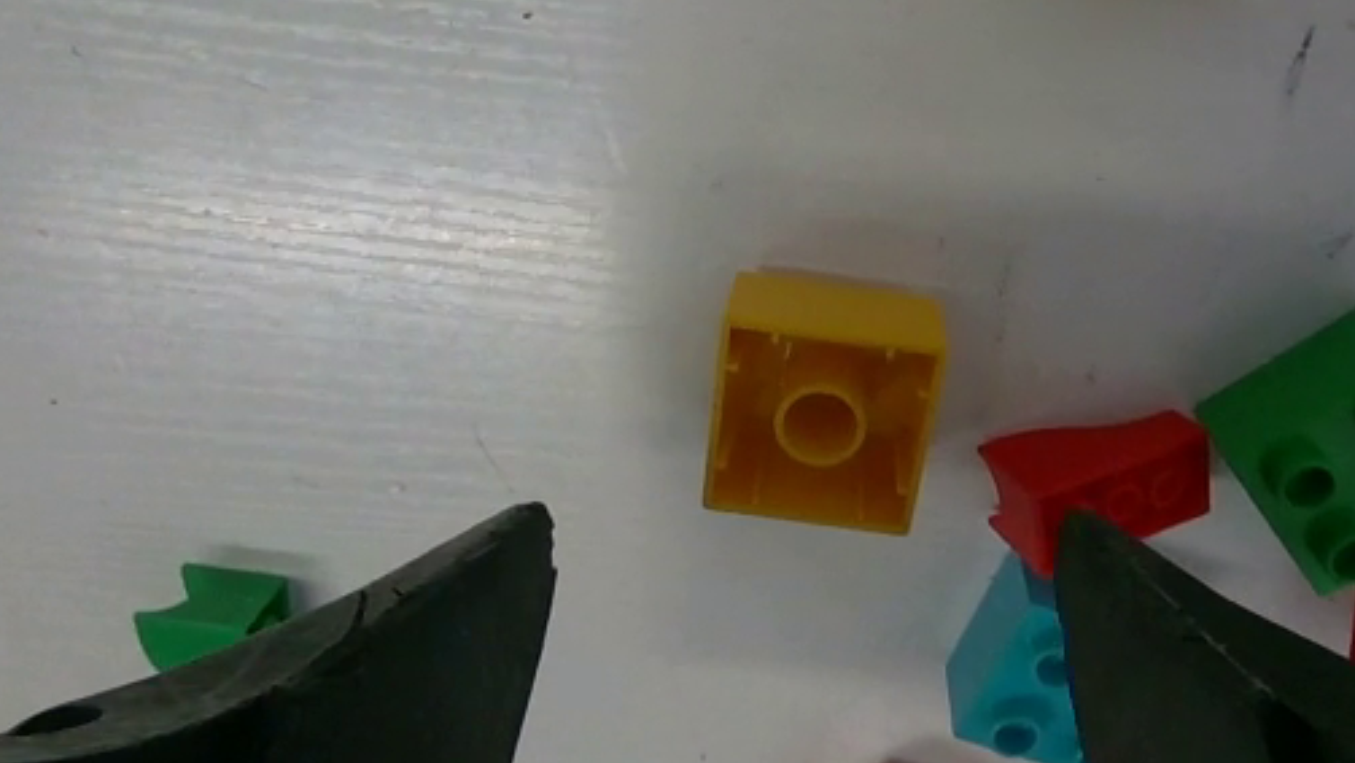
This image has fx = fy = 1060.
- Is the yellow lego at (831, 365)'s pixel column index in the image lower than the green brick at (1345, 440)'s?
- Yes
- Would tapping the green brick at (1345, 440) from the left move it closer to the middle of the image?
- No
